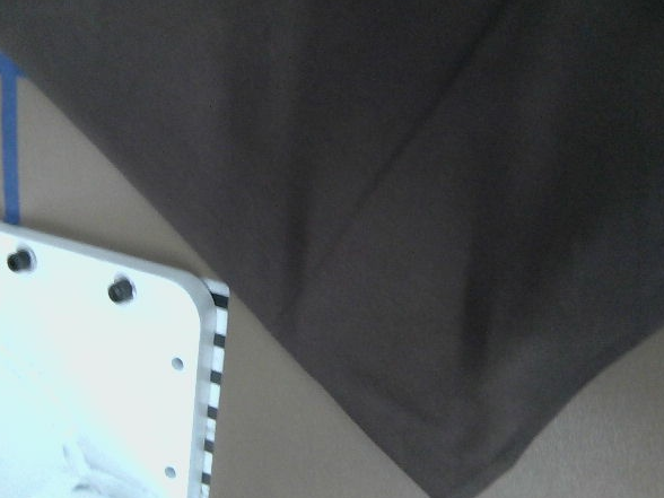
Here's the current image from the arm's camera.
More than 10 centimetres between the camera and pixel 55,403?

yes

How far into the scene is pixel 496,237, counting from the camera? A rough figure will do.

roughly 21 centimetres

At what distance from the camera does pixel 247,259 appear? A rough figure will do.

roughly 25 centimetres

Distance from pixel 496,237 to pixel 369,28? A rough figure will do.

roughly 9 centimetres

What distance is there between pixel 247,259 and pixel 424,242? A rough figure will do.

roughly 8 centimetres

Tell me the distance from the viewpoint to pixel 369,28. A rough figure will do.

roughly 20 centimetres

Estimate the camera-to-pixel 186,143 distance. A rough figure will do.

roughly 24 centimetres

